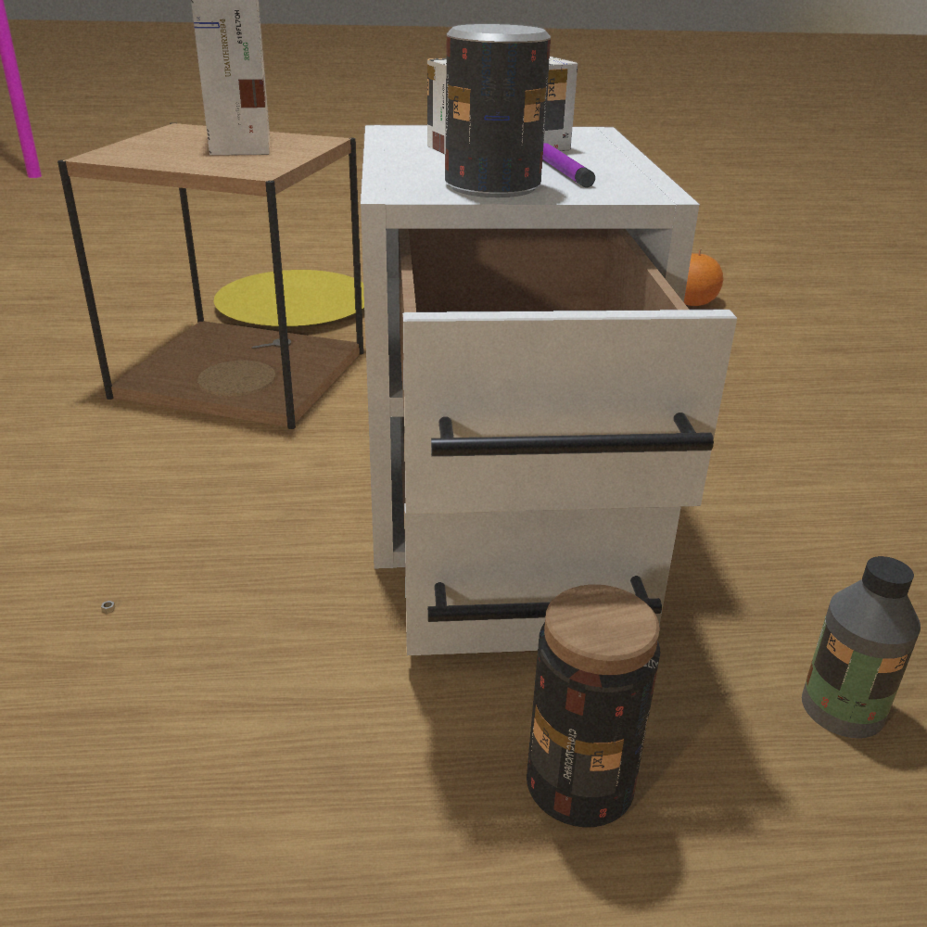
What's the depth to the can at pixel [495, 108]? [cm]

62.7

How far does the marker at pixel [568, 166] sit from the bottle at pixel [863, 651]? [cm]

42.3

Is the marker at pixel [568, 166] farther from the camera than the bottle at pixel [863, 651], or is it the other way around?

marker

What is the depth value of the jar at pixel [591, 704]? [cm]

51.9

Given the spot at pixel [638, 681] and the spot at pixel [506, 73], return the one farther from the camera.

spot at pixel [506, 73]

